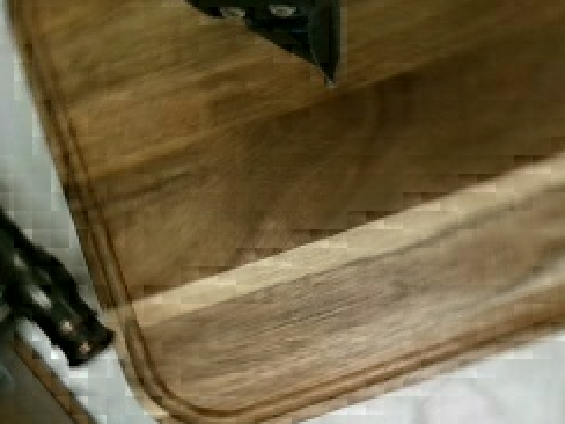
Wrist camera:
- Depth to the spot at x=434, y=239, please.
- About 0.383 meters from the camera.
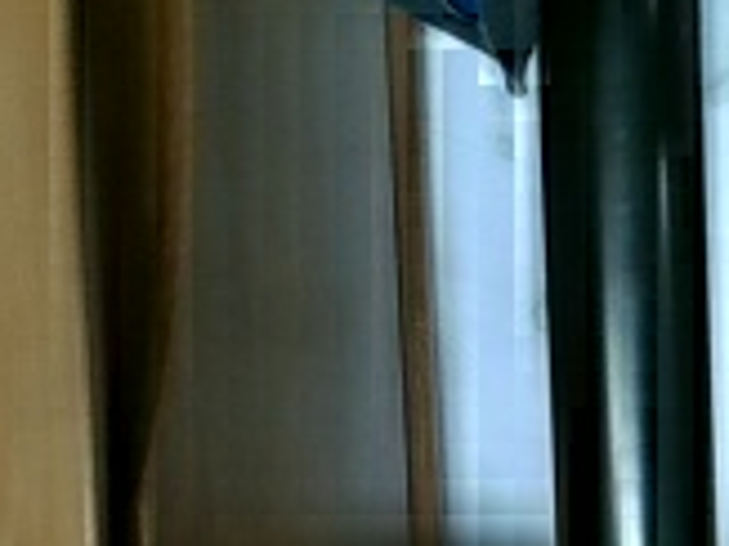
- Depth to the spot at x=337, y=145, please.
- About 0.218 meters from the camera.
